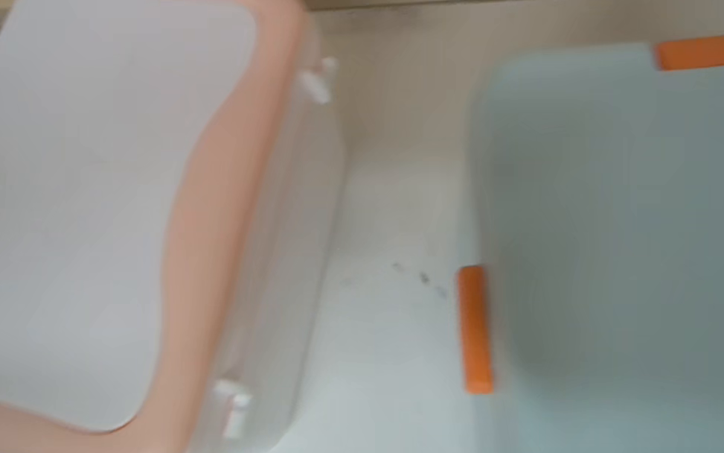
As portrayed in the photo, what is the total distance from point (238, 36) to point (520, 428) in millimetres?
191

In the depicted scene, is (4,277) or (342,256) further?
(342,256)

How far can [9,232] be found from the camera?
0.685 ft

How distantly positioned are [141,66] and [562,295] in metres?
0.20

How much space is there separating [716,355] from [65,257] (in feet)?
0.80

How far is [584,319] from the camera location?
0.582 ft

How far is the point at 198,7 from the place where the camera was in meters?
0.24

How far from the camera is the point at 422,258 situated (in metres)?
0.35

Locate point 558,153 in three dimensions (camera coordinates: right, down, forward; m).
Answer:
(0.077, -0.027, 0.197)

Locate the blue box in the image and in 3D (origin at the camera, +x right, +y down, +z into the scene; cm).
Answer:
[679, 281], at (11.2, 1.8, 17.8)

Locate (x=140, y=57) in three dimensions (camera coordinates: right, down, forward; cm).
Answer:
(-10.2, -7.3, 23.0)

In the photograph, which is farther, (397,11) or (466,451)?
(397,11)

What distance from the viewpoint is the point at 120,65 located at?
0.23 m

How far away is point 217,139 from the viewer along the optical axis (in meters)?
0.21

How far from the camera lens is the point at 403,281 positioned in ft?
1.13

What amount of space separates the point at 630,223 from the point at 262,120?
151mm

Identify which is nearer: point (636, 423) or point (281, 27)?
point (636, 423)

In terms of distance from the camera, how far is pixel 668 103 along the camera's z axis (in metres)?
0.20
